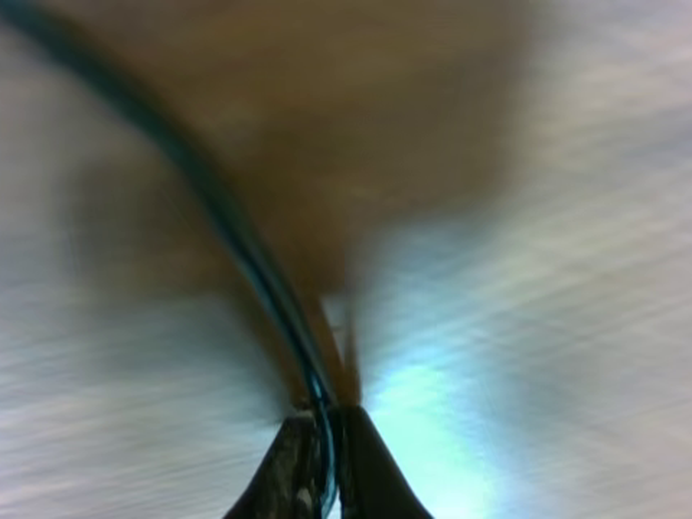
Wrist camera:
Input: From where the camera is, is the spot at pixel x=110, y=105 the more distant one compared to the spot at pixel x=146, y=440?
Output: No.
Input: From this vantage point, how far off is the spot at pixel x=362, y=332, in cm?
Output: 8.7
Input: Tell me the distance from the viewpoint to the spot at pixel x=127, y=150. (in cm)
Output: 6.8
